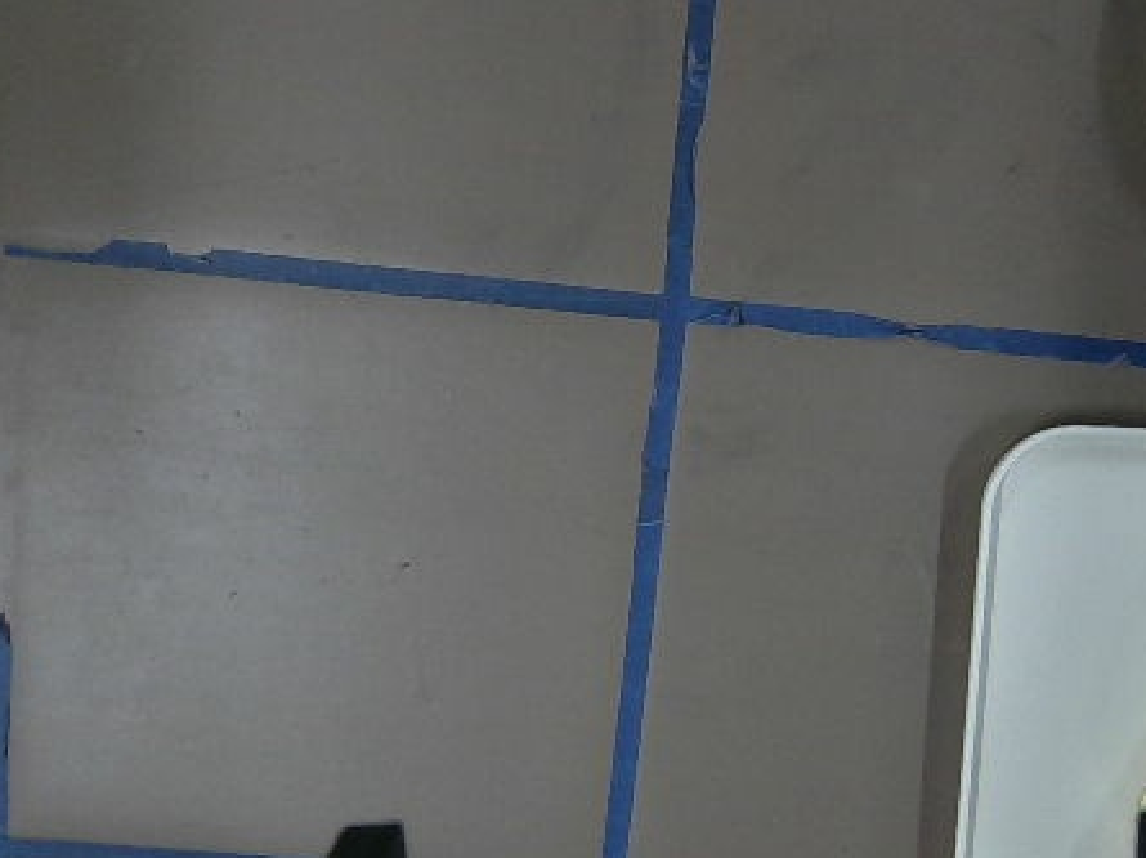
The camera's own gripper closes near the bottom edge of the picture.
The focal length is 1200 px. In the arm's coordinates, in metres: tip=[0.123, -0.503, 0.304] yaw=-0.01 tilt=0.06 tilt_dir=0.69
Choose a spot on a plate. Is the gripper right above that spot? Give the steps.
Plate: at (1136, 550)
Going straight down, the gripper lands at: (669, 502)
Gap right in the image ≈ 0.187 m
Gap up in the image ≈ -0.024 m
Image right, in the arm's axes = (cos(yaw), sin(yaw)) = (cos(-0.01), sin(-0.01)) = (1.000, -0.010)
Image up, in the arm's axes = (-sin(yaw), cos(yaw)) = (0.010, 1.000)
Move = gap right * image right + gap up * image up = 0.187 * (1.000, -0.010) + (-0.024) * (0.010, 1.000) = (0.187, -0.026) m
Target = tip + move = (0.123, -0.503) + (0.187, -0.026) = (0.310, -0.529) m
Distance to move = sqrt(0.187^2 + (-0.026)^2) = 0.189 m
Lined up (within 0.02 m)? 0.189 >= 0.02, so no
